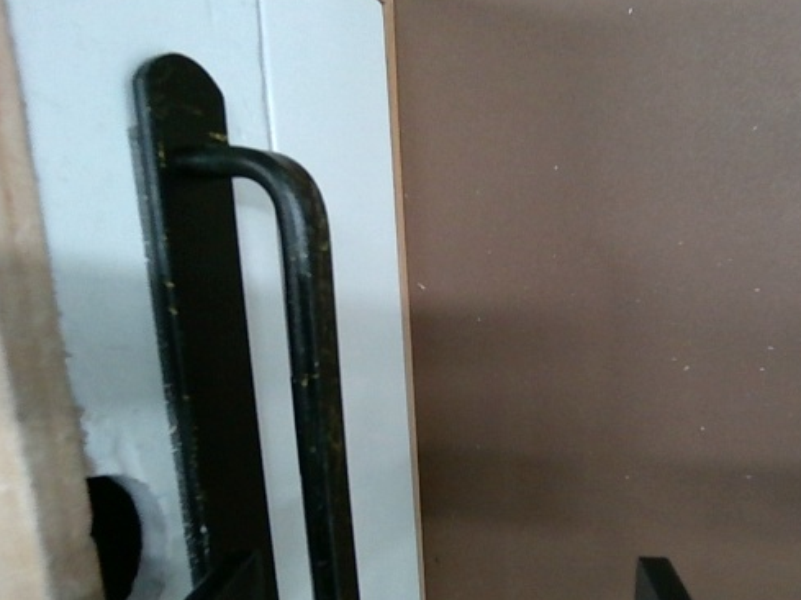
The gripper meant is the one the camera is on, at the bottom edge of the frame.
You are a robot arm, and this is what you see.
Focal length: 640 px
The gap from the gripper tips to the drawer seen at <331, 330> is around 2.9 in.
